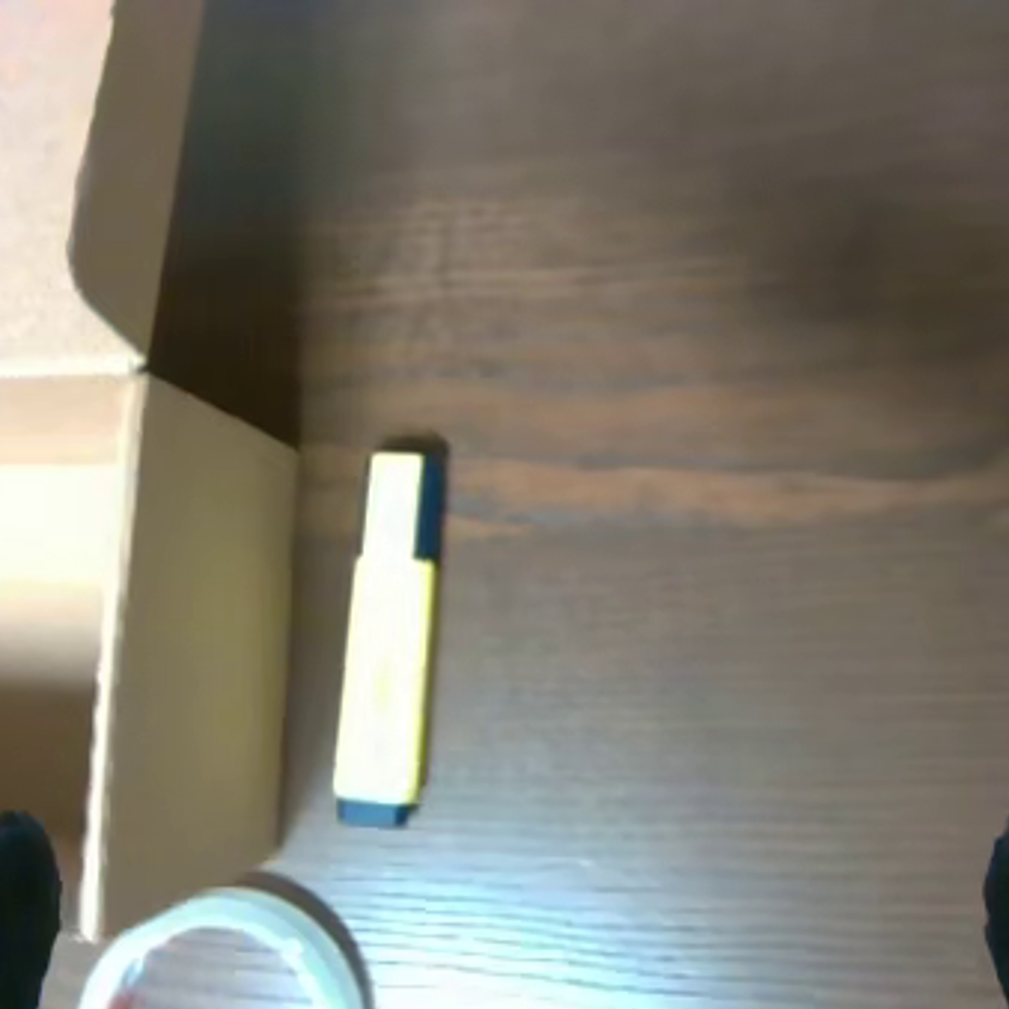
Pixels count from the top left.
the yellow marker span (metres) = 0.115
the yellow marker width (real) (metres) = 0.025
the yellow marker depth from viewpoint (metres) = 0.303
